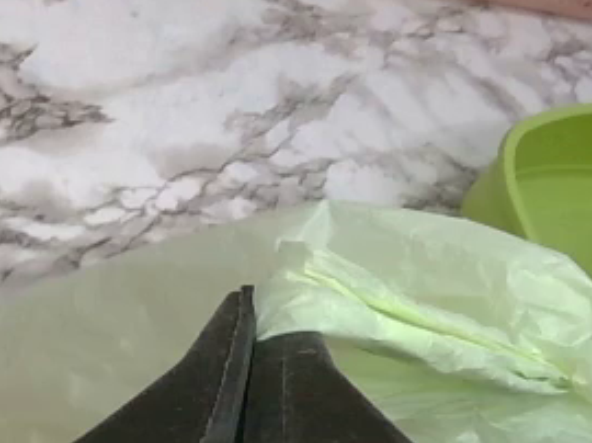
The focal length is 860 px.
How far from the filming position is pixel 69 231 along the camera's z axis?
1.428 feet

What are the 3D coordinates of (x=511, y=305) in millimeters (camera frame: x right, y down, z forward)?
(46, 18, 184)

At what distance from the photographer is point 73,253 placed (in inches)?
16.99

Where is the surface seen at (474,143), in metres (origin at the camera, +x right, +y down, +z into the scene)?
(0.136, -0.059, 0.652)

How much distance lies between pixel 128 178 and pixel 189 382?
1.236 feet

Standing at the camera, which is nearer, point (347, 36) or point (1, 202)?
point (1, 202)

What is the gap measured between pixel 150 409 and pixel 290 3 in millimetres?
541

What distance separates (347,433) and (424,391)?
0.09m

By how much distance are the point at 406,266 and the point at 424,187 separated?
42.0 centimetres

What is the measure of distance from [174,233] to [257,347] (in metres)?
0.35

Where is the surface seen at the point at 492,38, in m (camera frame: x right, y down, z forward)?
(0.168, -0.157, 0.732)

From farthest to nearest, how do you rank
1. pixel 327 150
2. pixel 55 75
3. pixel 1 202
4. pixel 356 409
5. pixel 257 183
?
pixel 327 150 > pixel 257 183 > pixel 55 75 > pixel 1 202 > pixel 356 409

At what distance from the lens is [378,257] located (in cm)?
18.7

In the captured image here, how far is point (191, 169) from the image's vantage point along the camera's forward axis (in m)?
0.50

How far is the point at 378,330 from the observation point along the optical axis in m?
0.16

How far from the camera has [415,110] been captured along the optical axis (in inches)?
24.83

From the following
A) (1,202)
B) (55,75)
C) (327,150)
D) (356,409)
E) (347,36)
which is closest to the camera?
(356,409)

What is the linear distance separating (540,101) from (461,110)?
107 millimetres

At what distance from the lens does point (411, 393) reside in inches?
6.81

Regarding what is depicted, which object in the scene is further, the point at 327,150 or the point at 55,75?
the point at 327,150

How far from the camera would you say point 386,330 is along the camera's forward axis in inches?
6.33

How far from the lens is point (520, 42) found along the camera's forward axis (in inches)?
29.65
